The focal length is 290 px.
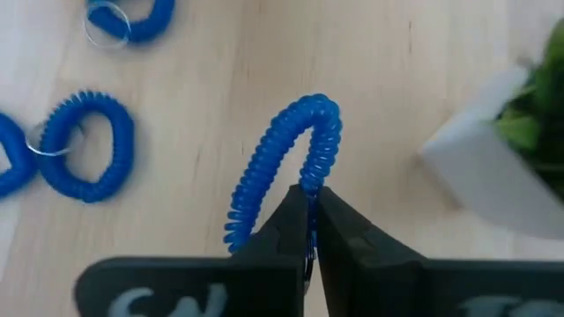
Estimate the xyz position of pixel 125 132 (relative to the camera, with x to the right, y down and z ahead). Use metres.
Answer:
(-0.082, -0.014, 0.150)

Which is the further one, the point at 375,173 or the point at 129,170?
the point at 375,173

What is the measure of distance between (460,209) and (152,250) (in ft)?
0.592

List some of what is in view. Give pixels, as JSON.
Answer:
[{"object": "raised blue keychain", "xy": [282, 158]}]

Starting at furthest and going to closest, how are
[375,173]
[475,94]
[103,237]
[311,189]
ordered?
[475,94], [375,173], [103,237], [311,189]

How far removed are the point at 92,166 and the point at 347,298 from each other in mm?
145

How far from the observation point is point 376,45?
7.45 inches

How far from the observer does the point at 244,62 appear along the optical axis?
17.4 centimetres

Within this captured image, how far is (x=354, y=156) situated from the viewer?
0.567 feet

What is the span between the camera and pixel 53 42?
16.0 cm

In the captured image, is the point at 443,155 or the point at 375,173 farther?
the point at 375,173

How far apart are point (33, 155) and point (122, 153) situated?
4.4 centimetres

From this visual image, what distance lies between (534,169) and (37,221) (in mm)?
223

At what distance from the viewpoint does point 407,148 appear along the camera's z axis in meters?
0.179

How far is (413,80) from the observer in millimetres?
188

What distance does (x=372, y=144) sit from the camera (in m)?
0.176

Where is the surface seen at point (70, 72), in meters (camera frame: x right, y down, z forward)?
(-0.117, -0.048, 0.158)

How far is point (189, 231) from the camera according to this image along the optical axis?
15.2 cm
